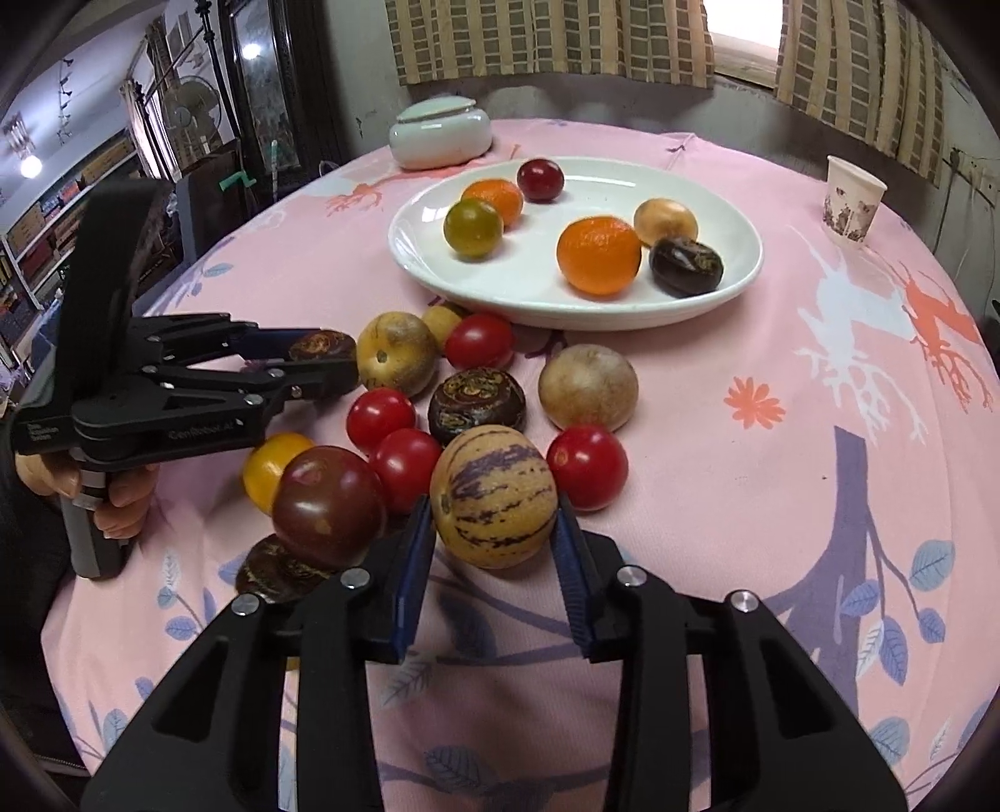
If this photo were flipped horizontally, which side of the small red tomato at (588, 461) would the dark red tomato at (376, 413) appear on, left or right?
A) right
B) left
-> A
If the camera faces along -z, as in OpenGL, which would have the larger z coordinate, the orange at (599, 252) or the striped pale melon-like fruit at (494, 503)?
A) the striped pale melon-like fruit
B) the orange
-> A
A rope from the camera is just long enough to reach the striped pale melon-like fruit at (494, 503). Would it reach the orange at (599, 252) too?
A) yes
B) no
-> B
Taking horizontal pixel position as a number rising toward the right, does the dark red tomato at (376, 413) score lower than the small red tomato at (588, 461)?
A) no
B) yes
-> B
